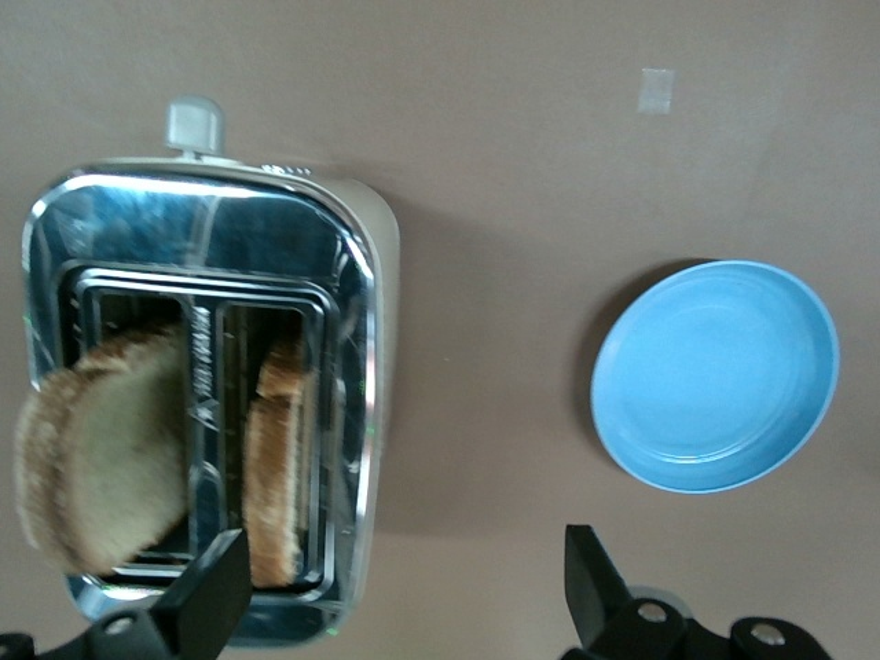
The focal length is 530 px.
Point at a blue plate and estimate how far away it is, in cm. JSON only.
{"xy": [717, 371], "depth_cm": 43.8}
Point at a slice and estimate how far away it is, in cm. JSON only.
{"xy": [99, 433], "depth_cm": 21.3}
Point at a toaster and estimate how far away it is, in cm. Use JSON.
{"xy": [230, 248], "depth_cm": 22.1}
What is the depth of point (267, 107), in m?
0.374
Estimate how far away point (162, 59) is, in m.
0.363
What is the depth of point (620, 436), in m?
0.446
